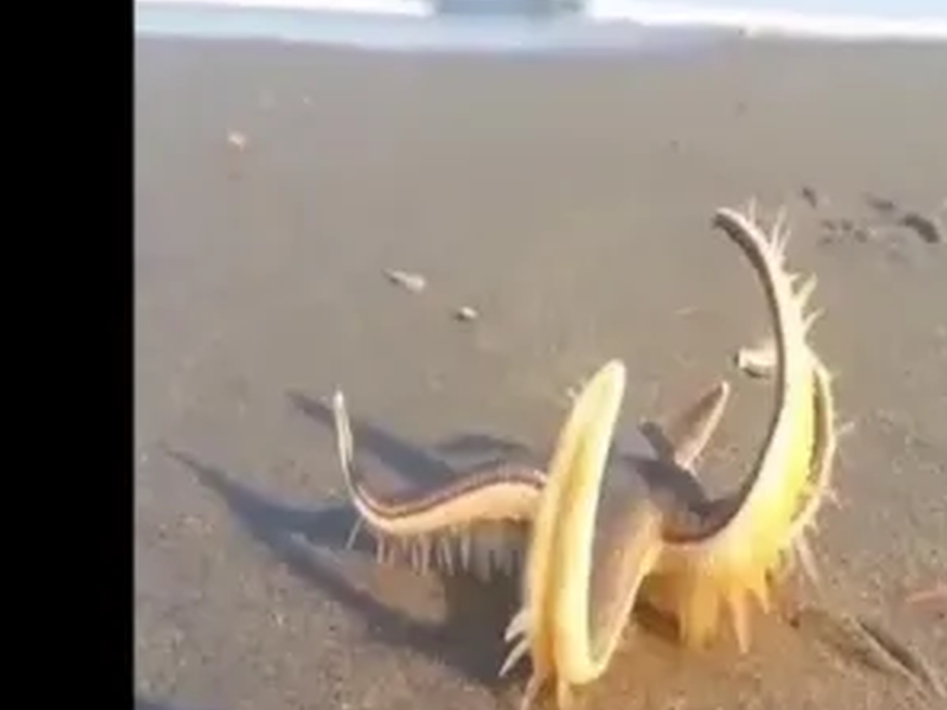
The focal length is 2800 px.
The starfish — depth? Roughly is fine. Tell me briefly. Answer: 30 inches or so.
